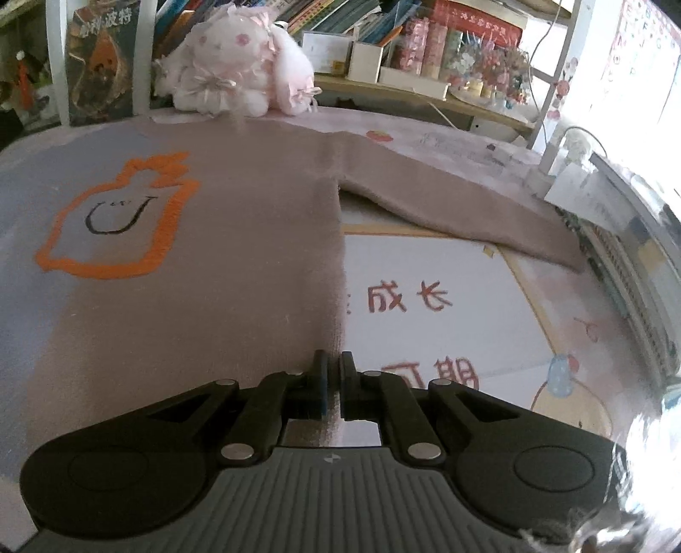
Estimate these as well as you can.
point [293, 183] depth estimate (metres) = 0.266
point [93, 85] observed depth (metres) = 0.331
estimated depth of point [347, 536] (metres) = 0.036
